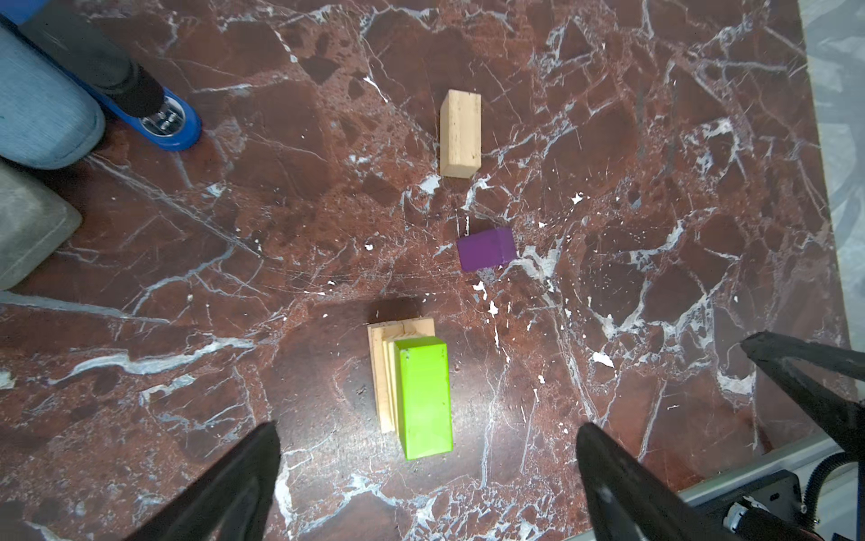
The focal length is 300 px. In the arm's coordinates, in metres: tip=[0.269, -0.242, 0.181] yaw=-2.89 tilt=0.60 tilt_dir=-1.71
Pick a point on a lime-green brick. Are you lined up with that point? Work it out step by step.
Lime-green brick: at (421, 354)
Where the gripper would land if lowered straight down: (380, 359)
Gap right in the picture ≈ 0.019 m
Gap up in the picture ≈ 0.012 m
Picture right, in the arm's axes = (cos(yaw), sin(yaw)) = (cos(-2.89), sin(-2.89)) = (-0.969, -0.249)
Picture up, in the arm's axes = (-sin(yaw), cos(yaw)) = (0.249, -0.969)
Move = gap right · picture right + gap up · picture up = 0.019 · (-0.969, -0.249) + 0.012 · (0.249, -0.969) = (-0.015, -0.016) m
Goal = tip + move = (0.269, -0.242) + (-0.015, -0.016) = (0.254, -0.258) m
Length of the move = √((-0.015)² + (-0.016)²) = 0.022 m
Lined up (within 0.02 m)? 0.022 ≥ 0.02, so no
